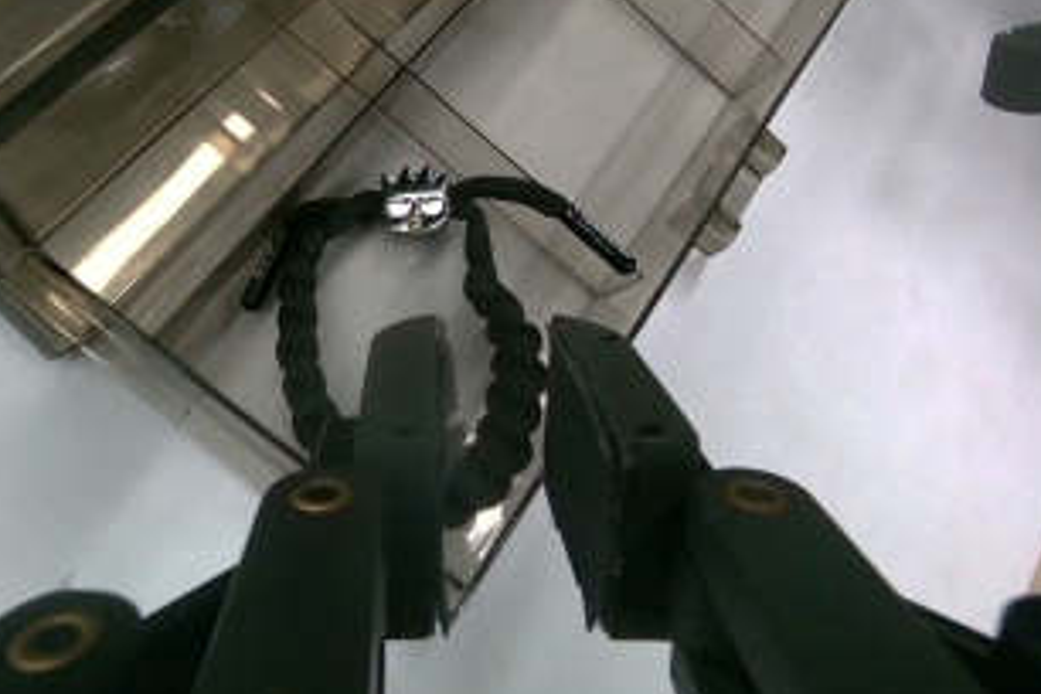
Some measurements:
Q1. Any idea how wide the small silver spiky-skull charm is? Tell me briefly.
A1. The physical width of the small silver spiky-skull charm comes out to 1.3 centimetres.

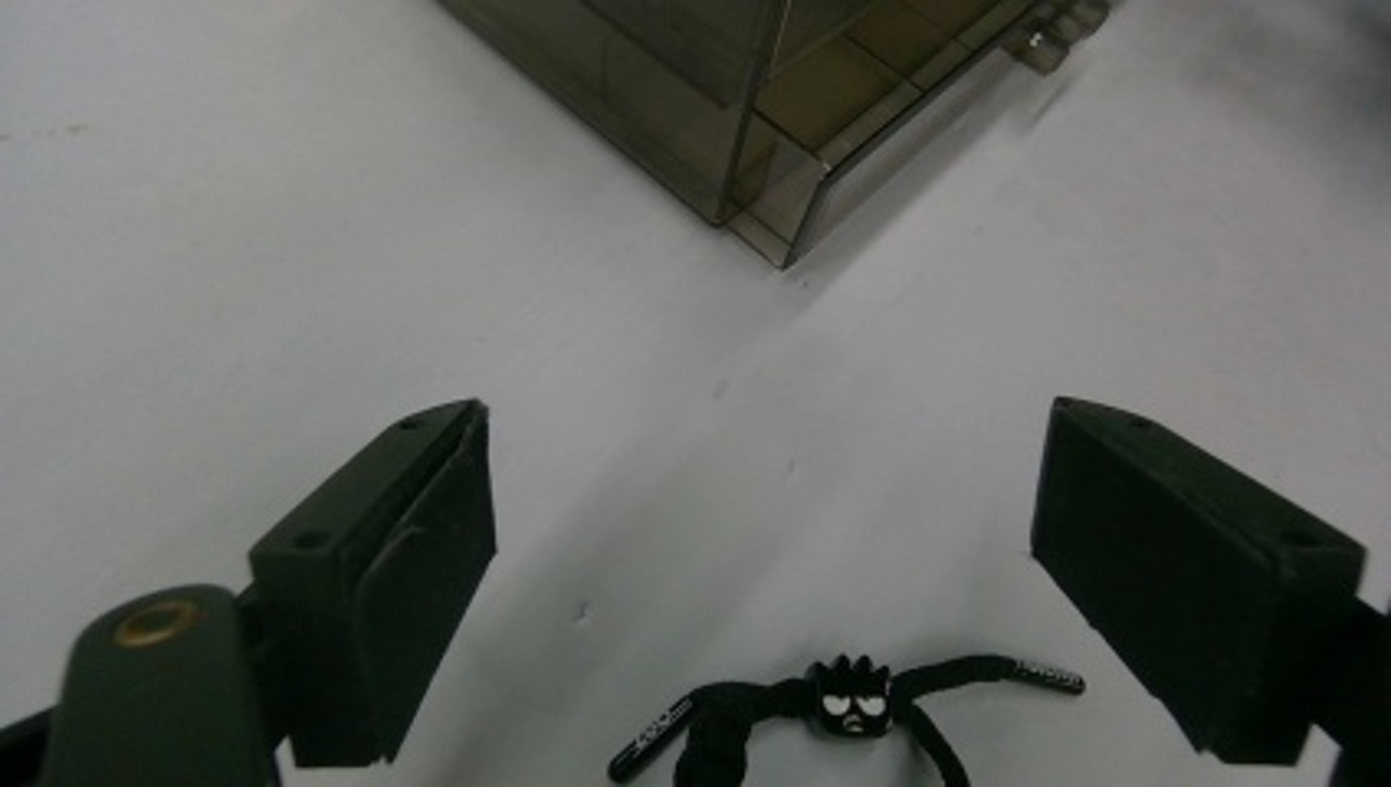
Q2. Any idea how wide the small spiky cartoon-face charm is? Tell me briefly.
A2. The physical width of the small spiky cartoon-face charm comes out to 1.2 centimetres.

